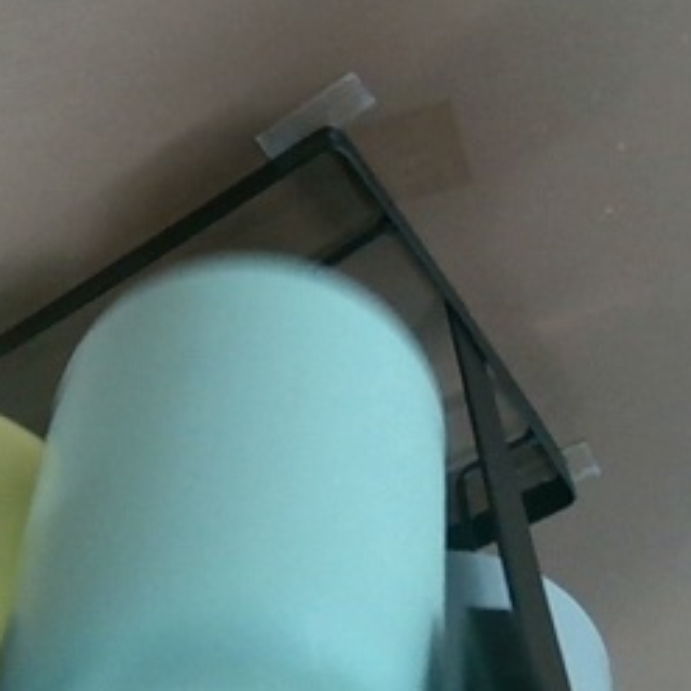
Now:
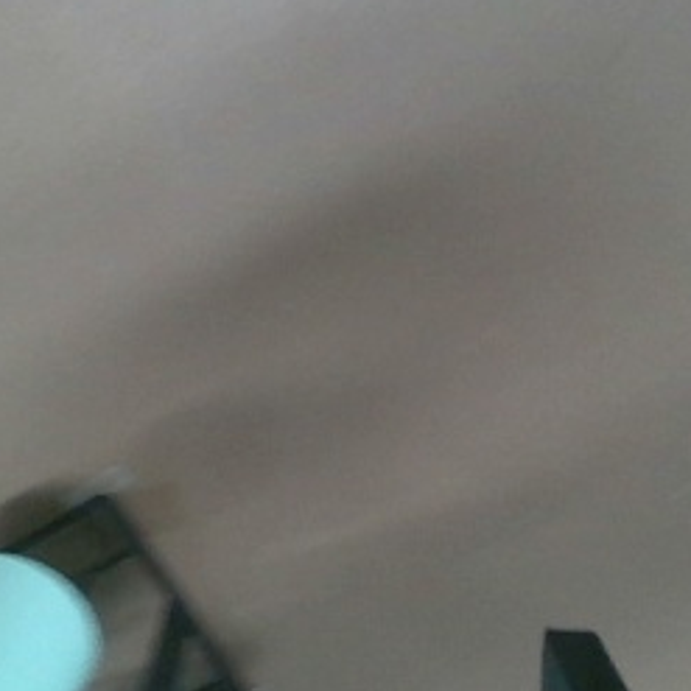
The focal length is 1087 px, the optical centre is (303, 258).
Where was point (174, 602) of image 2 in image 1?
[447, 305]
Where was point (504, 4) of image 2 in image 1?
out of view
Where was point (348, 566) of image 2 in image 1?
out of view
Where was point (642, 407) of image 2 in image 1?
out of view
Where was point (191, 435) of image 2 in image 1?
[486, 5]
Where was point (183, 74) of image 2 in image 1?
out of view
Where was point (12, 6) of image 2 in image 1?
out of view
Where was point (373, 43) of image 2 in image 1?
out of view
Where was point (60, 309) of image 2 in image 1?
out of view
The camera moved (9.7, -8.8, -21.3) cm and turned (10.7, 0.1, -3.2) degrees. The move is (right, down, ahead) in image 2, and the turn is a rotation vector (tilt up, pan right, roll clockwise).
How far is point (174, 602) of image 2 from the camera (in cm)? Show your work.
Match in image 1: (447, 305)
Lens distortion: small
Without the rotation = (447, 305) rotated by (-10.7, -0.1, 3.2) degrees = (440, 521)
Disparity in x = 440 - 174 = 266 px
Pixels from centre = 440 - 303 = 137 px
Depth = (focal length * move right - pixels from centre * move ahead) / disparity = (1087 * 9.7 - 137 * (-21.3)) / 266 = (10543.9 - (-2918.1)) / 266 = 13462 / 266 = 50.6 cm
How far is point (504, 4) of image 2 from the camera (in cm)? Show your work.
Match in image 1: out of view, so can't triangulate
Depth by eye: about 43.4 cm
